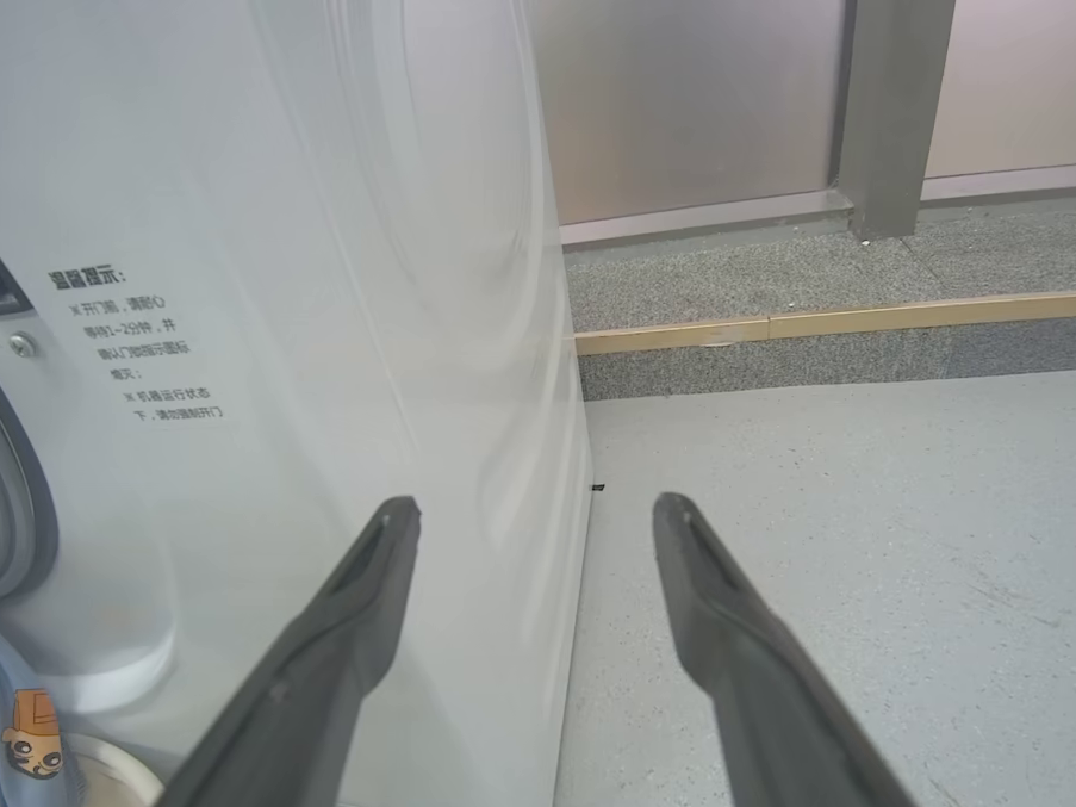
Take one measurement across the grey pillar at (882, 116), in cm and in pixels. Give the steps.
Real size ≈ 13.5 cm
Opposite edges: (845, 113), (933, 122)
Size in pixels = √((933 − 845)² + (122 − 113)²) = 88 px
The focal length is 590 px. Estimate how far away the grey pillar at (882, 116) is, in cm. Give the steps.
Depth = focal length × real size ÷ size in pixels = 590 × 13.5 ÷ 88 = 90.5 cm
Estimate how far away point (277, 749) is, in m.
0.06
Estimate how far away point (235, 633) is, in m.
0.24
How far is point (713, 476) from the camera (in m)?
0.75
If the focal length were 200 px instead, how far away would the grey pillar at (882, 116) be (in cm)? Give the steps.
Depth = focal length × real size ÷ size in pixels = 200 × 13.5 ÷ 88 = 30.7 cm
